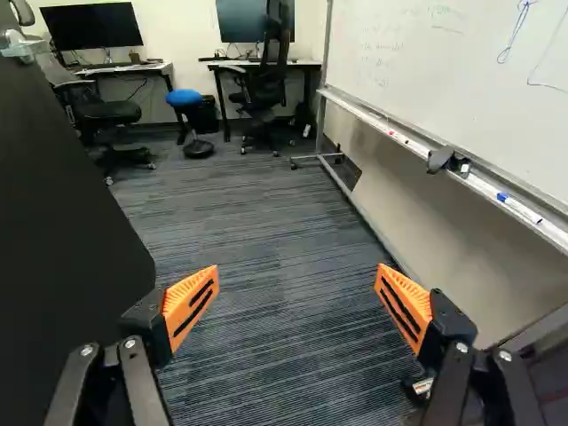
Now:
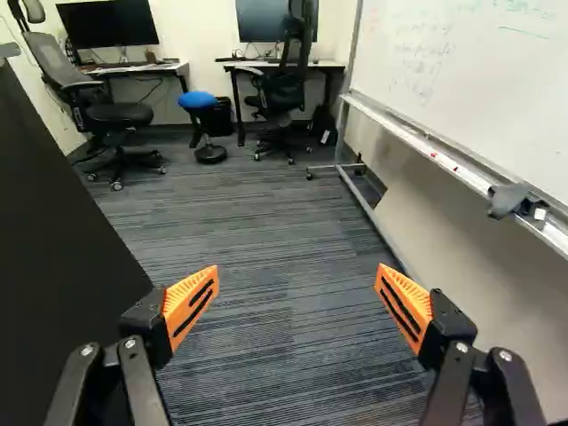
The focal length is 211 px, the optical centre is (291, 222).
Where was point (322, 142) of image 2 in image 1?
[304, 135]
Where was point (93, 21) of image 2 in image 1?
[78, 24]
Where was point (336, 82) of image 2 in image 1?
[314, 79]
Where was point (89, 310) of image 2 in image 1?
[109, 267]
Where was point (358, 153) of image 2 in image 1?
[337, 144]
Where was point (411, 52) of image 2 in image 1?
[371, 50]
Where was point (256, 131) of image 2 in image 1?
[241, 128]
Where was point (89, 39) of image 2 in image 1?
[74, 41]
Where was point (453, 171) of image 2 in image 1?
[405, 144]
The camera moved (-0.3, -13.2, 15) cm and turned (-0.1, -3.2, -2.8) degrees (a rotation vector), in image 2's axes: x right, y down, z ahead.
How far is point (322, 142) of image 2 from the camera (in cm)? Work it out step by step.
Match in image 1: (304, 135)
Lens distortion: small
With the camera's turn undone = (304, 135) rotated by (0.1, 3.2, 2.8) degrees = (320, 135)
Shift in y = 135 - 142 = -7 px, too small to triangulate
Estimated depth: about 255.3 cm
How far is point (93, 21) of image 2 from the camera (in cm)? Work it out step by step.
Match in image 1: (78, 24)
Lens distortion: too large to triangulate
Estimated depth: about 188.2 cm
